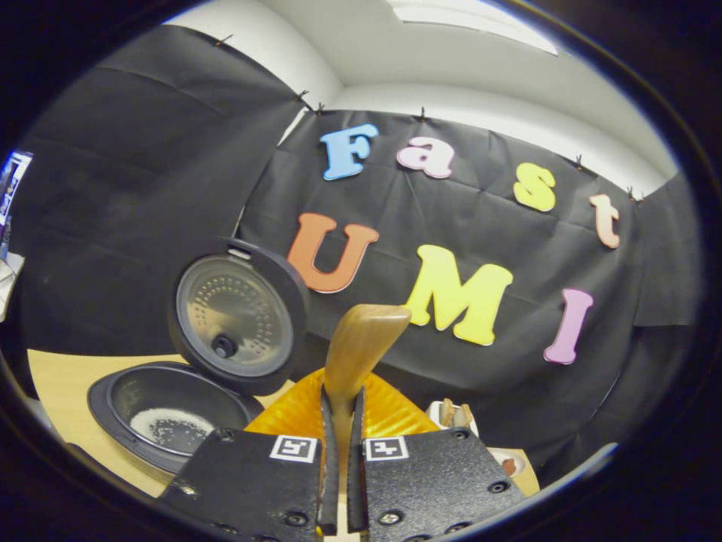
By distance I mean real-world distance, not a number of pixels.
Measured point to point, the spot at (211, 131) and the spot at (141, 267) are 64.5cm apart.
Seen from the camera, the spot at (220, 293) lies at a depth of 25.6cm.
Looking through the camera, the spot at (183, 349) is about 25.9cm away.
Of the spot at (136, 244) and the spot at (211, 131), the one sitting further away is the spot at (211, 131).
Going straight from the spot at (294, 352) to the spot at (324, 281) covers 56.9cm.
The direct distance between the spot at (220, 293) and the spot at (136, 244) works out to 67.5cm.
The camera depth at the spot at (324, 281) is 81.3cm.
